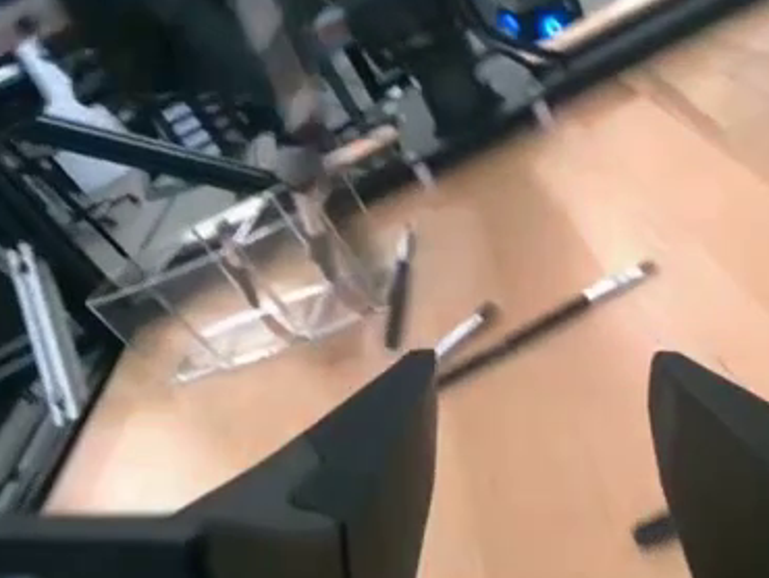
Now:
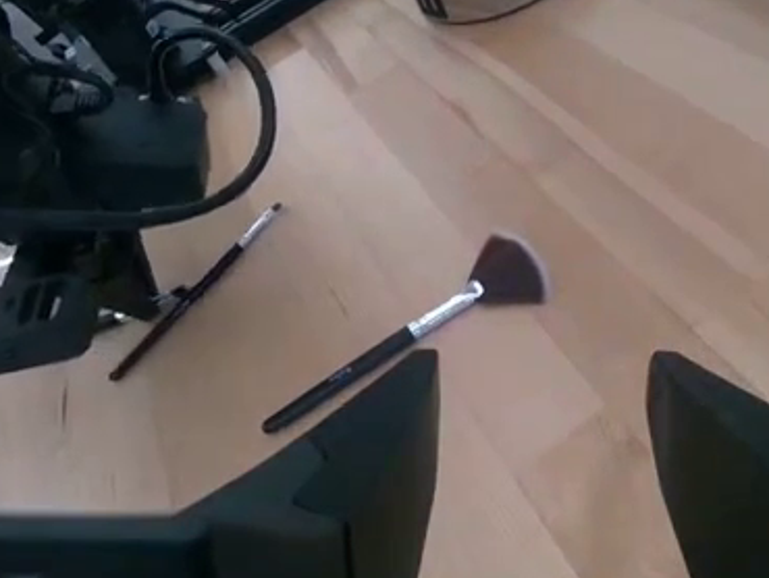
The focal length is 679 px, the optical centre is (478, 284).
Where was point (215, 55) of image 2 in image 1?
[539, 102]
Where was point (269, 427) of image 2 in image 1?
[645, 535]
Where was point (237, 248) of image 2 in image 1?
[583, 300]
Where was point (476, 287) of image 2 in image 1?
out of view
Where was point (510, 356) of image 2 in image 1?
out of view
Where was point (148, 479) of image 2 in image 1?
[469, 570]
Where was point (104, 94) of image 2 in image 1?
moved
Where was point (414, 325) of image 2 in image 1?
out of view
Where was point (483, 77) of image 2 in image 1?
out of view
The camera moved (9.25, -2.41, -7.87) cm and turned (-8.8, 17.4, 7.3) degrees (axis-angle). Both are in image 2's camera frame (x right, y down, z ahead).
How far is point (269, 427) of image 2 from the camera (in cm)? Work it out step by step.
In image 1: (645, 535)
Lens distortion: small
Corrected for the turn = (645, 535) rotated by (8.8, -17.4, -7.3) degrees = (455, 407)
Disparity in x = 455 - 269 = 186 px
Pixels from centre = 455 - 478 = -23 px
Depth = (focal length * move right - pixels from centre * move ahead) / disparity = (679 * 9.25 - (-23) * (-7.87)) / 186 = (6280.75 - 181.01) / 186 = 6099.74 / 186 = 32.8 cm
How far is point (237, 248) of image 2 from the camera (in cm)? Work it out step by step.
In image 1: (583, 300)
Lens distortion: small
Corrected for the turn = (583, 300) rotated by (8.8, -17.4, -7.3) degrees = (370, 194)
Disparity in x = 370 - 237 = 133 px
Pixels from centre = 370 - 478 = -108 px
Depth = (focal length * move right - pixels from centre * move ahead) / disparity = (679 * 9.25 - (-108) * (-7.87)) / 133 = (6280.75 - 849.96) / 133 = 5430.79 / 133 = 40.8 cm
